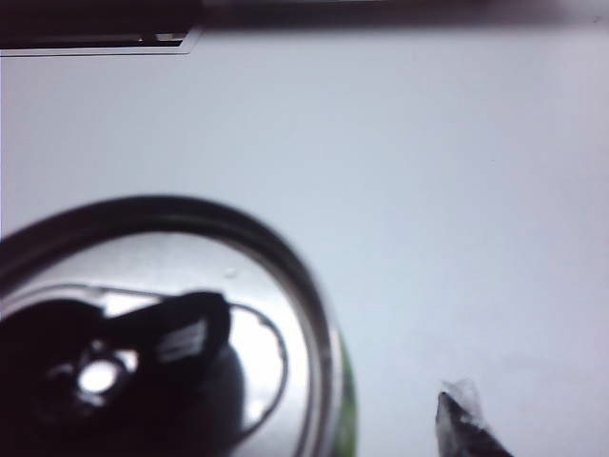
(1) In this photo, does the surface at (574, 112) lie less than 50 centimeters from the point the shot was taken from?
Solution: yep
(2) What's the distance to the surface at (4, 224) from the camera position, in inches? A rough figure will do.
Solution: 11 inches
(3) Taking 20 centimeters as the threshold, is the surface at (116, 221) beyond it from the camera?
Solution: yep
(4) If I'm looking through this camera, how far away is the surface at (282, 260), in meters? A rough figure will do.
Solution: 0.24 meters
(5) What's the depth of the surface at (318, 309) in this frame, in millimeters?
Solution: 215 millimeters
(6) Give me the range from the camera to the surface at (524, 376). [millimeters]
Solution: 185 millimeters
